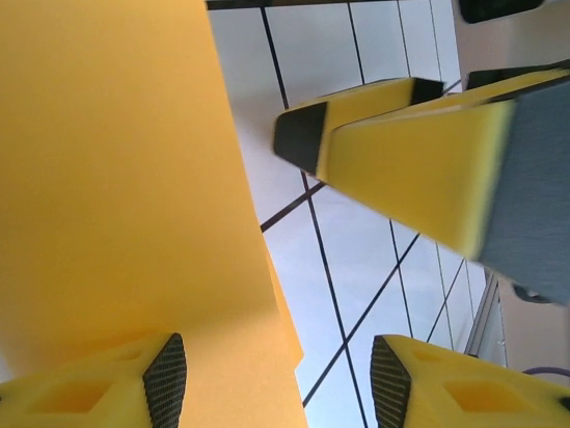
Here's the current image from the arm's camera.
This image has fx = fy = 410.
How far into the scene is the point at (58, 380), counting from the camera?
6.9 cm
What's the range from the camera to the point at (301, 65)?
22.4 cm
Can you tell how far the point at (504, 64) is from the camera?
55.3 cm
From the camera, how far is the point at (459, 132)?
8.7 cm
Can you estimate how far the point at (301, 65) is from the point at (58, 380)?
19.6 cm
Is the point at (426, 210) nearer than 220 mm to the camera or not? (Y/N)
Y
